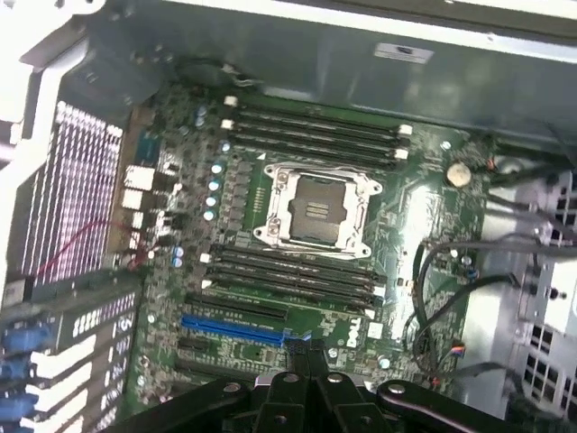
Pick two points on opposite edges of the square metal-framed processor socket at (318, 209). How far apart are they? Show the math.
Actual span: about 8.4 cm
Edge pixels: (269, 201), (365, 218)
Span in the image = sqrt((365 - 269)^2 + (218 - 201)^2) = 97 px
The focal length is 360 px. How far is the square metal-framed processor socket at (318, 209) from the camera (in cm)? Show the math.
Distance = focal length * actual span / span in the image = 360 * 8.4 / 97 = 31.2 cm
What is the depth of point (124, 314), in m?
0.294
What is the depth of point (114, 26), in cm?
19.4
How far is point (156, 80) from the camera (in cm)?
26.4
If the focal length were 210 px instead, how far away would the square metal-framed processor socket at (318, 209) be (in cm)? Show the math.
Distance = focal length * actual span / span in the image = 210 * 8.4 / 97 = 18.2 cm
